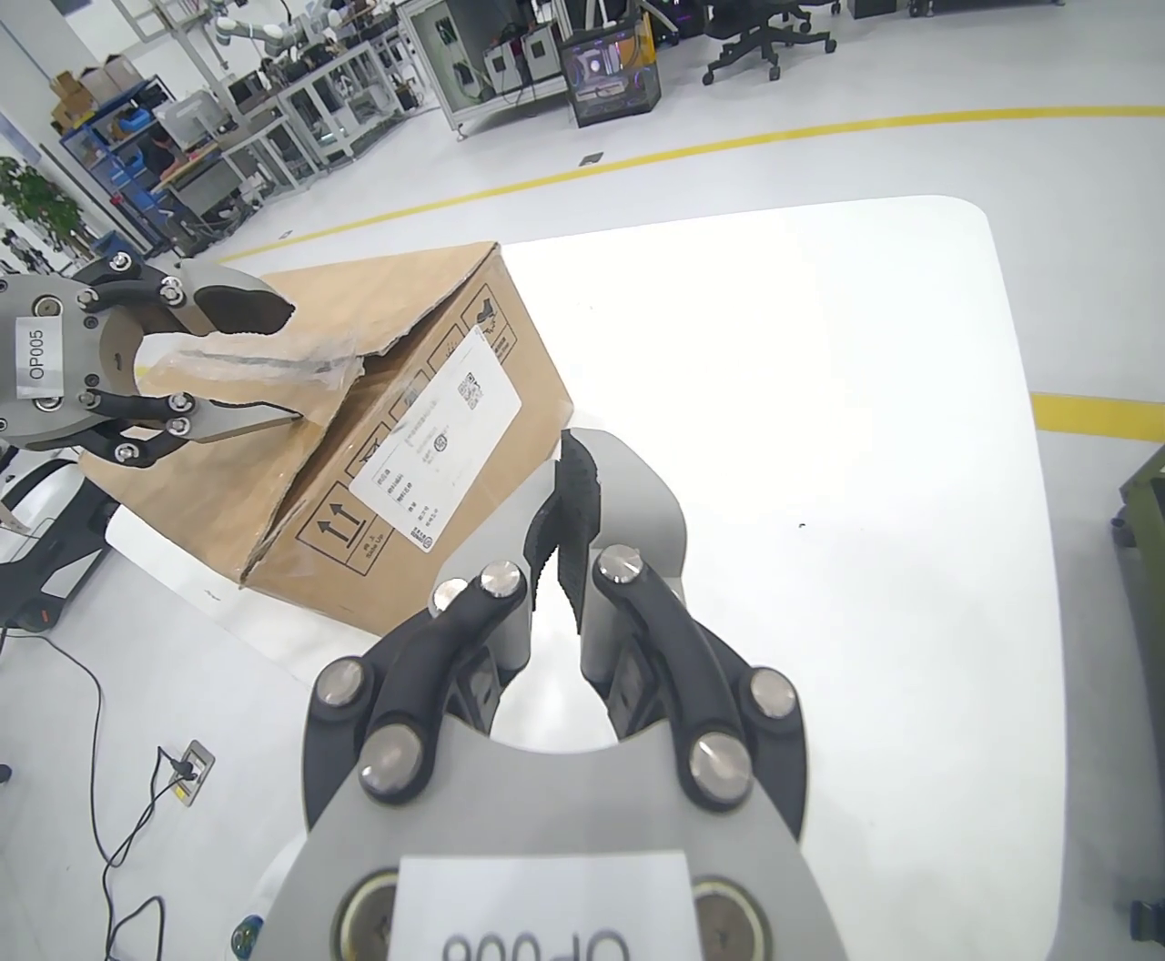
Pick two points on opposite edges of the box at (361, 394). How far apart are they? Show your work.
Actual span ≈ 23.5 cm
Endpoints: (217, 570), (487, 243)
Apparent span = sqrt((487 - 217)^2 + (570 - 243)^2) = 424 px
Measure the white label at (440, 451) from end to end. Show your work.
Actual span ≈ 12.5 cm
Endpoints: (387, 520), (503, 371)
Apparent span = sqrt((503 - 387)^2 + (520 - 371)^2) = 189 px
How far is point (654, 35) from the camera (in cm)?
292.3
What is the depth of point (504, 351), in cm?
30.3
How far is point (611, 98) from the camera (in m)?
2.39
